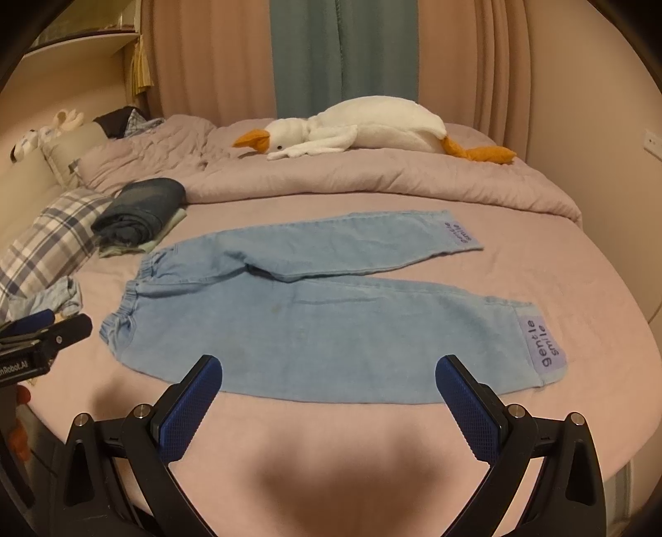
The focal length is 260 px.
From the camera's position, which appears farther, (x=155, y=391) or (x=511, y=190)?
(x=511, y=190)

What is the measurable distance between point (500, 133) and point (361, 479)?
5.446 feet

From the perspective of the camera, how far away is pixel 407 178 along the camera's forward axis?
0.560 meters

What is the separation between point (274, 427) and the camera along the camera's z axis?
216mm

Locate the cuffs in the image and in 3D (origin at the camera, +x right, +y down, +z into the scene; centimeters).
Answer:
(545, 345), at (28.3, 8.3, 24.1)

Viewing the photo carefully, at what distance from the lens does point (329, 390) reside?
24.5 centimetres

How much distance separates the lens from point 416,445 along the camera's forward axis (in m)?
0.194

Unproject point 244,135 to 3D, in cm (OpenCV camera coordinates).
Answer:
(-28.5, -48.0, 70.7)

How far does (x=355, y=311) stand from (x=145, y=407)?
27.5cm

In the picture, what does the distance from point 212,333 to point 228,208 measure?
405 millimetres

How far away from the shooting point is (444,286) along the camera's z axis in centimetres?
34.1

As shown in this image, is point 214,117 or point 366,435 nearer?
point 366,435

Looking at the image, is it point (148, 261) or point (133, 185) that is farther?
point (133, 185)

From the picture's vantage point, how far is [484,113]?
3.275 feet

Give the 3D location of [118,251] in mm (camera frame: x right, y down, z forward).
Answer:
(-539, -77, 480)

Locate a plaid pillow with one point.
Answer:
(49,247)

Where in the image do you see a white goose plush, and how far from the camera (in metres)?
(355, 125), 0.651 metres

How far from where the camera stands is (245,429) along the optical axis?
0.696ft

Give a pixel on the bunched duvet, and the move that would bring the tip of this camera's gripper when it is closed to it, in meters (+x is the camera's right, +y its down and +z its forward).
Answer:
[372,177], offset (0.097, -0.286, 0.440)

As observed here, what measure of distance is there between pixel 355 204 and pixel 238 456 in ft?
1.698

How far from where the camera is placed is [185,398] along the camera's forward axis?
0.073m
